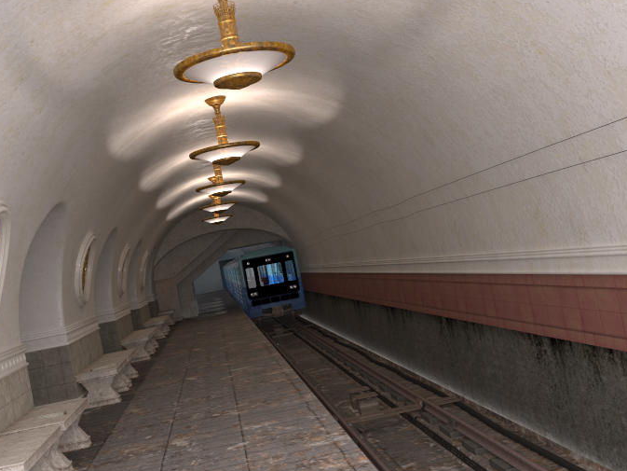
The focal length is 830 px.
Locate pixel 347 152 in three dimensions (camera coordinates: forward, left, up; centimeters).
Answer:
(1372, -57, 137)

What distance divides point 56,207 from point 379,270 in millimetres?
7737

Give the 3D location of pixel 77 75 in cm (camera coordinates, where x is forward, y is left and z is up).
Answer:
(748, 215, 146)

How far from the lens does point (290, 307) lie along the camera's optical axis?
31.2 metres

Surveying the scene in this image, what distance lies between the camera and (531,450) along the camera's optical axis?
9.38 metres

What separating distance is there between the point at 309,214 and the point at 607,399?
15.2m

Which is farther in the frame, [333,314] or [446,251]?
[333,314]

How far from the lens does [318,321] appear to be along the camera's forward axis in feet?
97.9

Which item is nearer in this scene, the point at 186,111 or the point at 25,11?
the point at 25,11

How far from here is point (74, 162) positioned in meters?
9.86

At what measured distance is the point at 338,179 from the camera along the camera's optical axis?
1616cm

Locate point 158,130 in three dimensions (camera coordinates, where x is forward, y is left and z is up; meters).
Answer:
(12.27, 2.31, 1.57)

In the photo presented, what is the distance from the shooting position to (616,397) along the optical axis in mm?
7754

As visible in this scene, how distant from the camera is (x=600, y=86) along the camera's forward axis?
621 cm

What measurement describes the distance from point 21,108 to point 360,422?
26.2ft

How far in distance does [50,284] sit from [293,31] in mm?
5580

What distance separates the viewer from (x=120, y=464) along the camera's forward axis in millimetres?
7696

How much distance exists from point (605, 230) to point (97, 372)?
766cm

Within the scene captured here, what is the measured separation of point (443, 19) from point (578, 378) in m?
3.93

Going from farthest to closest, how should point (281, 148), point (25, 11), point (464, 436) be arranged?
point (281, 148), point (464, 436), point (25, 11)

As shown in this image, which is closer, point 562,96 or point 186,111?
point 562,96

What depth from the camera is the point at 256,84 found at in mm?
11003

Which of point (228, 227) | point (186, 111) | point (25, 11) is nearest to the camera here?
point (25, 11)
